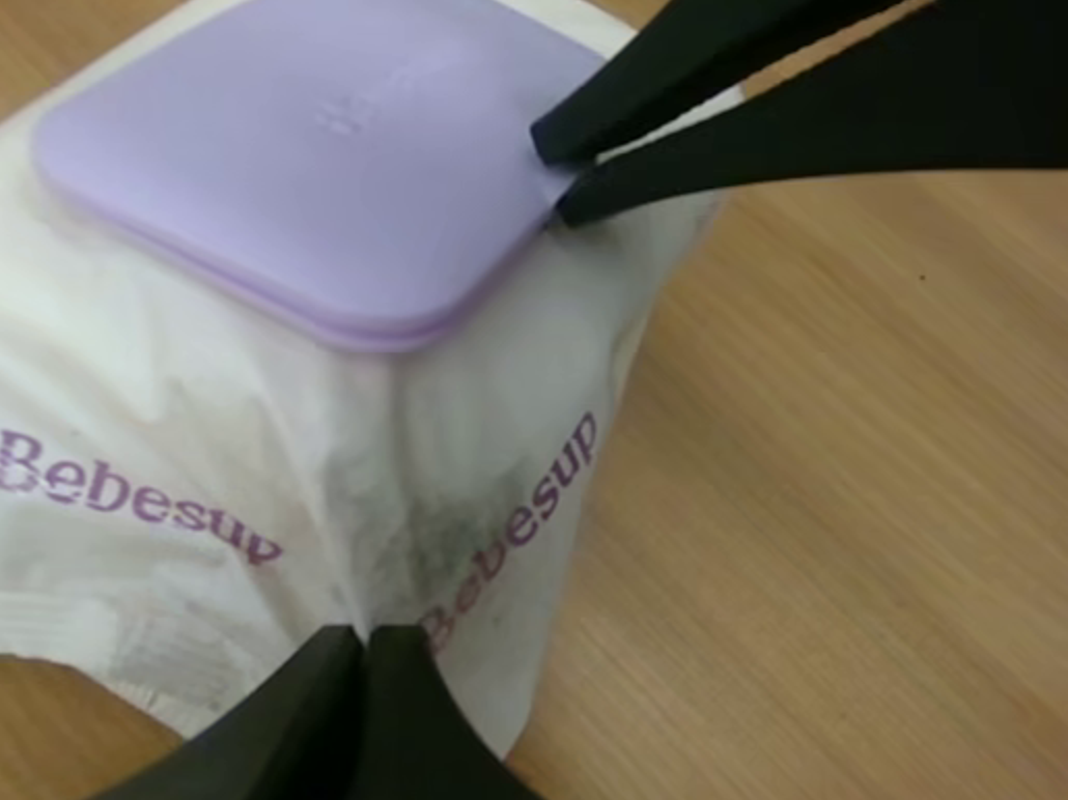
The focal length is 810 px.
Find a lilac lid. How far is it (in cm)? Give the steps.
Pixel: (320, 150)
Opposite edges: (166, 43), (533, 235)
Apparent span = √((533 − 166)² + (235 − 43)²) = 414 px
Actual span ≈ 6.8 cm
Distance = focal length × actual span / apparent span = 810 × 6.8 / 414 = 13.3 cm
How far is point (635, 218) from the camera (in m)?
0.15
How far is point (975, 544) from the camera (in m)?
0.23
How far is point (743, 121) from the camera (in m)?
0.10
